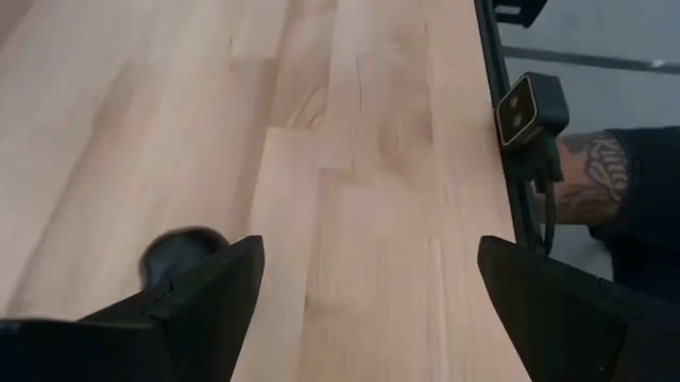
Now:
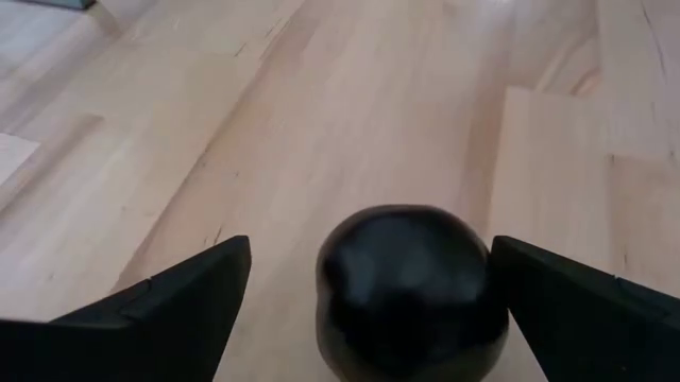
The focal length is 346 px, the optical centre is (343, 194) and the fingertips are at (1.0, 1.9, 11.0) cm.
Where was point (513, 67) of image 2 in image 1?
[273, 111]
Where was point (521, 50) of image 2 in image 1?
[279, 98]
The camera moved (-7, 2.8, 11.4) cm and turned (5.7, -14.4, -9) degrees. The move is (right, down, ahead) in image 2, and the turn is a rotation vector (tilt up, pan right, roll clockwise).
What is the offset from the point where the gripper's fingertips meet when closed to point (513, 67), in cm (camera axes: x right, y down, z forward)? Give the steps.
In image 1: (273, 111)
Lens distortion: small
Corrected for the turn = (273, 111) rotated by (-5.7, 14.4, 9) degrees = (372, 145)
Disparity in x = 372 - 513 = -141 px
Pixels from centre = 372 - 343 = 29 px
Depth = (focal length × move right - pixels from centre × move ahead) / disparity = (346 × (-7) - 29 × 11.4) / (-141) = (-2422 - 330.6) / (-141) = -2752.6 / (-141) = 19.5 cm
Right of the camera ≈ 9.7 cm
Down from the camera ≈ -7.3 cm
Offset = (right, down, depth) - fingertips = (9.7, -7.3, 19.5) - (1.0, 1.9, 11.0) = (8.7, -9.2, 8.5) cm
Between the fingers? no
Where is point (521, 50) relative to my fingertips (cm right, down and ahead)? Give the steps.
In image 1: (279, 98)
Lens distortion: small
Corrected for the turn = (279, 98) rotated by (-5.7, 14.4, 9) degrees = (379, 133)
Disparity in x = 379 - 521 = -142 px
Pixels from centre = 379 - 343 = 36 px
Depth = (focal length × move right - pixels from centre × move ahead) / disparity = (346 × (-7) - 36 × 11.4) / (-142) = (-2422 - 410.4) / (-142) = -2832.4 / (-142) = 19.9 cm
Right of the camera ≈ 10.4 cm
Down from the camera ≈ -8.4 cm
Offset = (right, down, depth) - fingertips = (10.4, -8.4, 19.9) - (1.0, 1.9, 11.0) = (9.4, -10.3, 8.9) cm
Between the fingers? no
